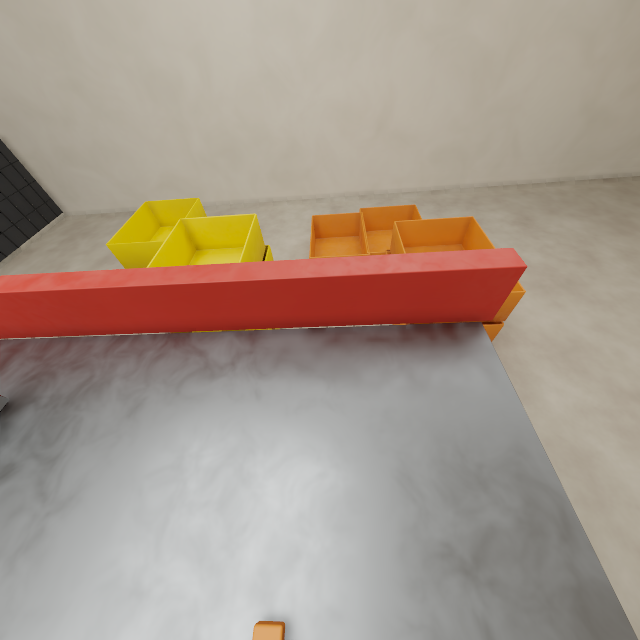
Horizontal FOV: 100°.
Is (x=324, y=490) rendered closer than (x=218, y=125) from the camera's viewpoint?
Yes

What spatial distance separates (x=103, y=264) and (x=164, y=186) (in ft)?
3.290

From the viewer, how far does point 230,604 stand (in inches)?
11.30

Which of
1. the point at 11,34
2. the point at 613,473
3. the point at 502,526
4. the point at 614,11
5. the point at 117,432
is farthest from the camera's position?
the point at 11,34

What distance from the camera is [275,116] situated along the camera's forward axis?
7.272 feet

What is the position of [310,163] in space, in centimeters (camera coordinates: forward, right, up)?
(248.8, -8.9, 147.2)

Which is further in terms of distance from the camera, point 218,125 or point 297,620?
point 218,125

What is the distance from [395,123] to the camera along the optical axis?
2.243m

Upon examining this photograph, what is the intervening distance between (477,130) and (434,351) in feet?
8.935

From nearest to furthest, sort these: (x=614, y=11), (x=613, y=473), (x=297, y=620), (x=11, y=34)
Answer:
(x=297, y=620) → (x=613, y=473) → (x=614, y=11) → (x=11, y=34)

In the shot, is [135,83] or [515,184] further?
[515,184]

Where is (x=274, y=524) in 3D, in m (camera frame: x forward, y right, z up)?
(0.329, -0.057, -0.254)

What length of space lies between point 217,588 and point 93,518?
0.636 ft

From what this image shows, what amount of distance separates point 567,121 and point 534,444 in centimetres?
315.8

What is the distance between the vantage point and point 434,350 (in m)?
0.471

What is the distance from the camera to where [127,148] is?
2.412m

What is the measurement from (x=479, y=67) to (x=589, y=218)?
1.471m

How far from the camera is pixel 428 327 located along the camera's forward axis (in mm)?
505

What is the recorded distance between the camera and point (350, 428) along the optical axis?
396 mm

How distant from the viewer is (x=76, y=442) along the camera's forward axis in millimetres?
414

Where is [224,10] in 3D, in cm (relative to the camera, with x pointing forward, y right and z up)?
(177.7, -64.2, 207.9)

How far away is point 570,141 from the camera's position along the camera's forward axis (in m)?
2.327

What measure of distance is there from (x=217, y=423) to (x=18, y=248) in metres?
3.466
